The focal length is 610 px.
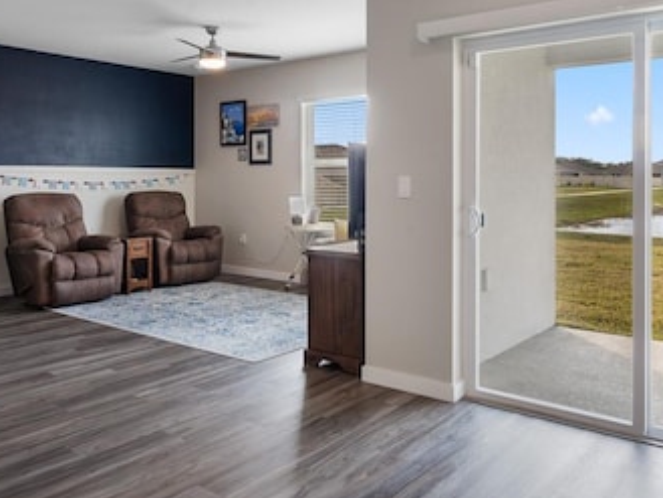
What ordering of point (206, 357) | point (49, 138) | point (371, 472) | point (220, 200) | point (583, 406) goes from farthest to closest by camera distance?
point (220, 200)
point (49, 138)
point (206, 357)
point (583, 406)
point (371, 472)

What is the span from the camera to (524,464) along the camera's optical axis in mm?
2723

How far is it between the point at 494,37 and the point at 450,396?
6.38 ft

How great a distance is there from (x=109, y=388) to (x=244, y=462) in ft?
4.32

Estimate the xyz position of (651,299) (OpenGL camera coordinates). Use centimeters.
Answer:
(151, -23, -295)

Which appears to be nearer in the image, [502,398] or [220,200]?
[502,398]

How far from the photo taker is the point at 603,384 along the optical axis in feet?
10.4

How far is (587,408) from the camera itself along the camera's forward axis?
3.19 m

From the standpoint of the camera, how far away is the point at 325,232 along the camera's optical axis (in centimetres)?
704

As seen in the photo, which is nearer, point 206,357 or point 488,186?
point 488,186

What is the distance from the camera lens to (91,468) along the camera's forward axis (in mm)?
2691

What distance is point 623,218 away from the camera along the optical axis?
2995mm

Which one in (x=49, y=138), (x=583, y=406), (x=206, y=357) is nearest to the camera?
(x=583, y=406)

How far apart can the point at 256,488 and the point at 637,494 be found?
1.46 metres

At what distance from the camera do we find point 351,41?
243 inches

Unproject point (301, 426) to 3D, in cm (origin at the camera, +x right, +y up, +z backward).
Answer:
(-15, -86, -313)

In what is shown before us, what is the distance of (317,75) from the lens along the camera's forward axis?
7.07 meters

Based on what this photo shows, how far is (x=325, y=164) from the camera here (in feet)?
24.0

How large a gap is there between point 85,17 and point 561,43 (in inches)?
160

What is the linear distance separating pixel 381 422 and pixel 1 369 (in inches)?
98.2

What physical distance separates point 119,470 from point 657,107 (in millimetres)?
2888

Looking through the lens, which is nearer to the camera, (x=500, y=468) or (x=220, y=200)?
(x=500, y=468)

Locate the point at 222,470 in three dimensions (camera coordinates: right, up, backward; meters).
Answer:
(-0.45, -0.91, -2.67)
